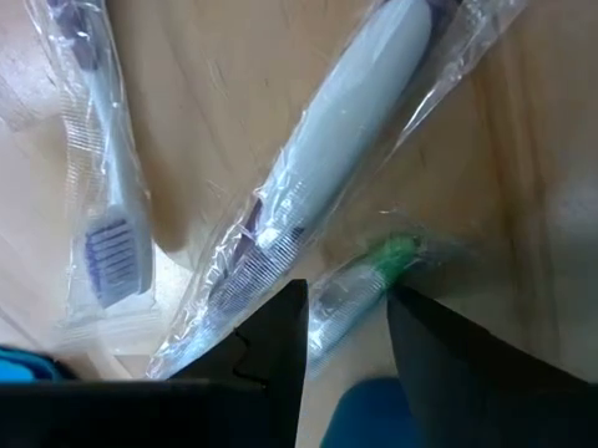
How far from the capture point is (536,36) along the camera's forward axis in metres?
0.063

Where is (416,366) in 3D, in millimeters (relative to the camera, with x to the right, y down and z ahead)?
(25, 30, 84)

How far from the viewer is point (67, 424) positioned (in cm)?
3.7

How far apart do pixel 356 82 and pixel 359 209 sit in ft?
0.102

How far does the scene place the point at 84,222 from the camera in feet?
0.379

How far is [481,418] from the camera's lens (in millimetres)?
59

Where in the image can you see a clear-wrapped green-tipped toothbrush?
[361,276]

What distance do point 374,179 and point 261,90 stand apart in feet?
0.099

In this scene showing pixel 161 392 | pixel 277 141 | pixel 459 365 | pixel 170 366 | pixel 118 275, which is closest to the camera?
pixel 161 392

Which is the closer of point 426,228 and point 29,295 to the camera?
point 426,228

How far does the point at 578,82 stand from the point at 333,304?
0.074 m

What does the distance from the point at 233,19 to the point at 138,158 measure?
0.145 ft

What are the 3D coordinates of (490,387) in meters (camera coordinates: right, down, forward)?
(0.028, 0.024, 0.057)

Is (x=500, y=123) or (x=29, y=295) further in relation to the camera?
(x=29, y=295)

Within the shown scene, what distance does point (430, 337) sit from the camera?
77 millimetres

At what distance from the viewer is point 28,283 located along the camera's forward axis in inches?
6.24

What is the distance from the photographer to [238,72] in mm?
82

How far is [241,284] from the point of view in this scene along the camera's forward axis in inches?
4.31
